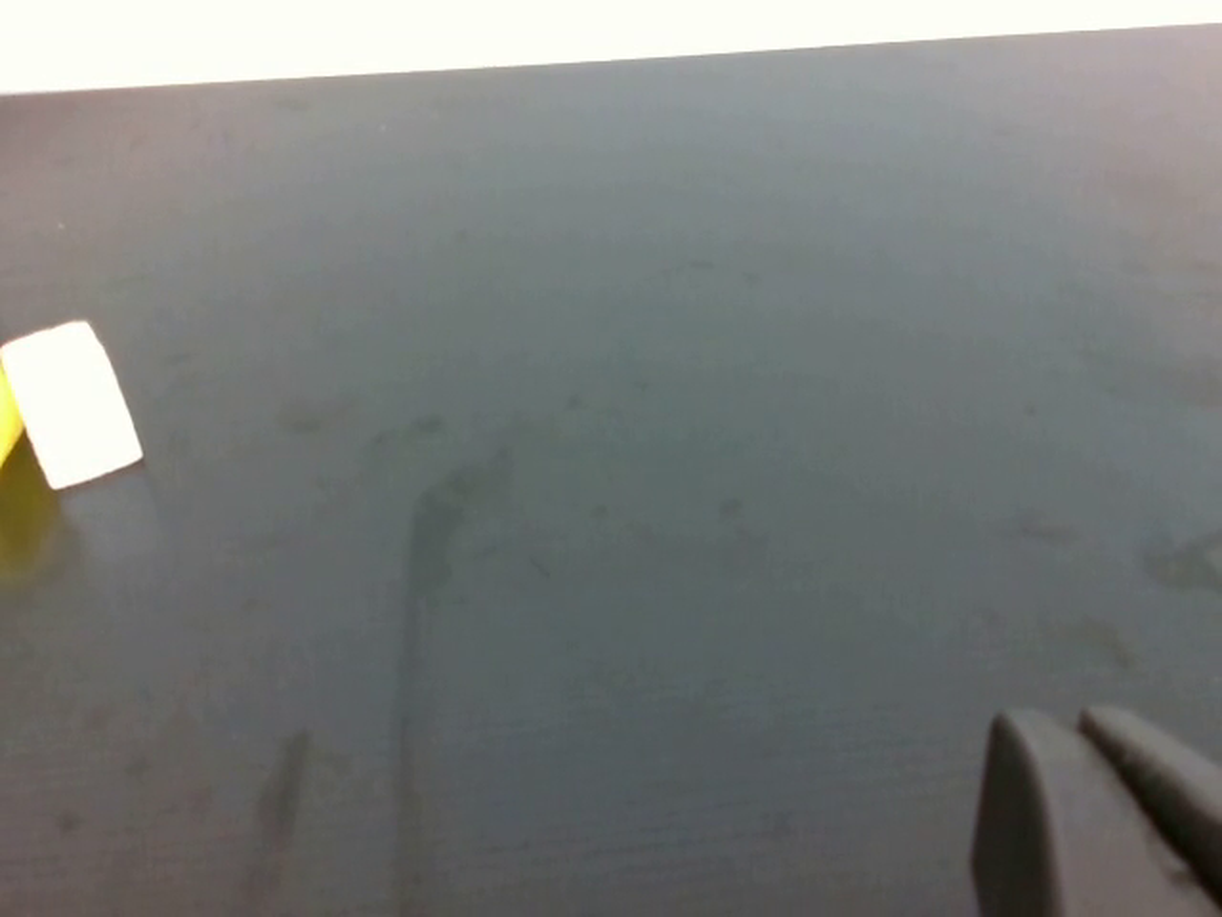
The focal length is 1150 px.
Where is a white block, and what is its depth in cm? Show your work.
Position in the image: (73, 404)
Edges: (45, 331), (97, 477)
Span in pixels = √((97 - 45)² + (477 - 331)²) = 155 px
Physical span ≈ 4.7 cm
Distance from the camera = focal length × physical span / span in pixels = 1150 × 4.7 / 155 = 34.9 cm
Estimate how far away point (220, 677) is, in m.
0.307
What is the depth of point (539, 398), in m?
0.395
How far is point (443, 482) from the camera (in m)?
0.363
